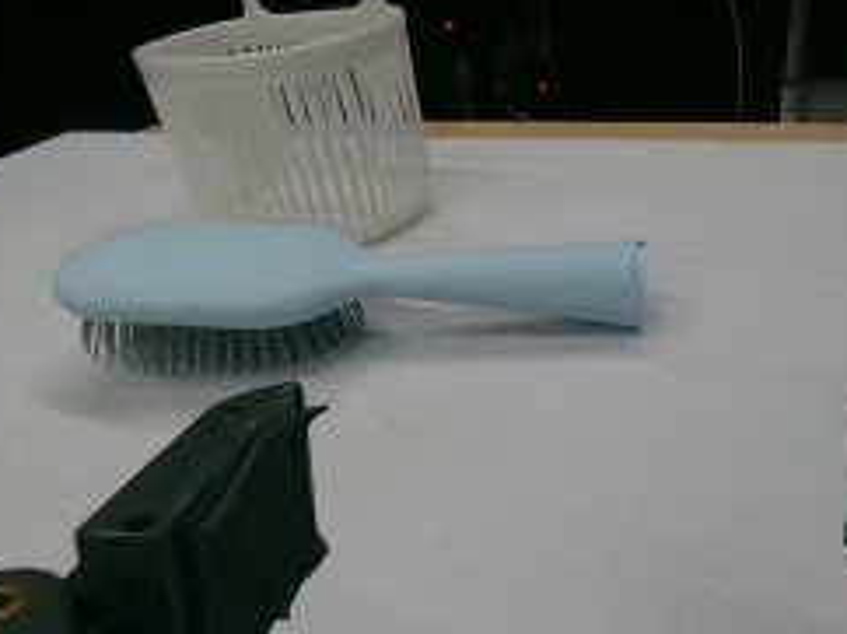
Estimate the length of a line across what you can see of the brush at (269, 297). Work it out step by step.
True size ≈ 20.6 cm
Edge pixels: (57, 297), (642, 297)
Size in the image = 642 - 57 = 585 px
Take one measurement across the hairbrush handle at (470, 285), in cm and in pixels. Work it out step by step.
True size ≈ 9.8 cm
Edge pixels: (365, 285), (642, 285)
Size in the image = 642 - 365 = 277 px
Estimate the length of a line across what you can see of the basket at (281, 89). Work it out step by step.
True size ≈ 11.7 cm
Edge pixels: (169, 138), (414, 97)
Size in the image = √((414 - 169)² + (138 - 97)²) = 248 px
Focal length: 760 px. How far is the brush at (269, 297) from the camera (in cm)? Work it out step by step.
Distance from the camera = focal length × true size / size in the image = 760 × 20.6 / 585 = 26.8 cm
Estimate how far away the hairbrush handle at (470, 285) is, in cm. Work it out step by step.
Distance from the camera = focal length × true size / size in the image = 760 × 9.8 / 277 = 26.9 cm
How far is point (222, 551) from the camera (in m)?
0.072
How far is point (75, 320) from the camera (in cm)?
34.4
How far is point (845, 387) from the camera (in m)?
0.234
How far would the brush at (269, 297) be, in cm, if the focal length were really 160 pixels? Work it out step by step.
Distance from the camera = focal length × true size / size in the image = 160 × 20.6 / 585 = 5.6 cm
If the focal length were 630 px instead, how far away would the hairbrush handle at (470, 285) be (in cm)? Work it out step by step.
Distance from the camera = focal length × true size / size in the image = 630 × 9.8 / 277 = 22.3 cm
